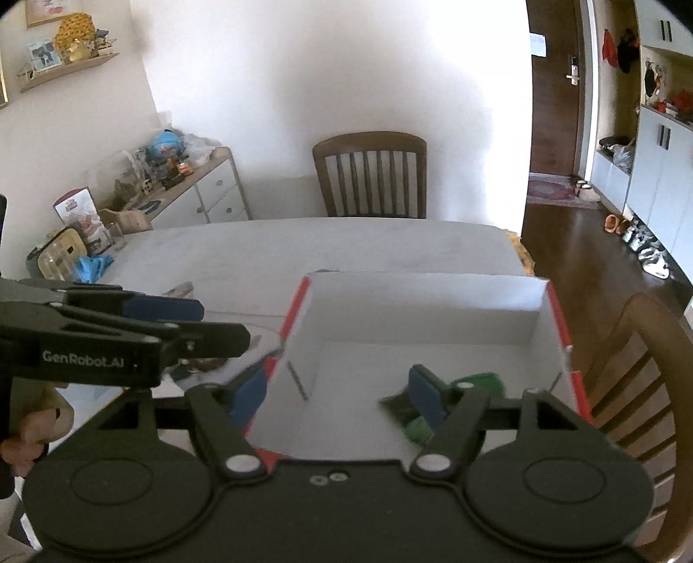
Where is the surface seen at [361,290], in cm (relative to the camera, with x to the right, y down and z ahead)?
(2.6, -0.6, 36.9)

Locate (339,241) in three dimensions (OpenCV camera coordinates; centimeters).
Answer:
(0.2, -10.3, 61.3)

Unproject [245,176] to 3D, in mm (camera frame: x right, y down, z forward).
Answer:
(-423, -541, 1368)

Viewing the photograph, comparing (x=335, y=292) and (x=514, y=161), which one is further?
(x=514, y=161)

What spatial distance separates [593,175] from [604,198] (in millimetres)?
283

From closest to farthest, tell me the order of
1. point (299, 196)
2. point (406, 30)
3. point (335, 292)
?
point (335, 292)
point (406, 30)
point (299, 196)

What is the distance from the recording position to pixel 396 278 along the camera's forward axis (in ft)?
1.142

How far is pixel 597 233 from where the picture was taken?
1.688m

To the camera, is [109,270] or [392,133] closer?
[109,270]

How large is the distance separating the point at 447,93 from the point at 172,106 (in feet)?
3.897

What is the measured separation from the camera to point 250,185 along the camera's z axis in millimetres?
1391

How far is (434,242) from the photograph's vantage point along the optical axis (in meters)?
0.565

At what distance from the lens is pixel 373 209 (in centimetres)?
134.2

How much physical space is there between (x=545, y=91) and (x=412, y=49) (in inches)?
74.68

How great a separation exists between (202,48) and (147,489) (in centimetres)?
150.2

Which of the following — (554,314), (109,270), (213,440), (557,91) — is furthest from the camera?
(557,91)

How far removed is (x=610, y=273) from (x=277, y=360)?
2013mm

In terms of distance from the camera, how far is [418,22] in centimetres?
80.0

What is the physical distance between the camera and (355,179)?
1.268 meters

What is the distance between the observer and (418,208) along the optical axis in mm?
1246

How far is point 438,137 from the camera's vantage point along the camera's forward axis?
42.94 inches

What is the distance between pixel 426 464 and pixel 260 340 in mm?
417

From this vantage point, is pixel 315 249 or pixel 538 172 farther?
pixel 538 172
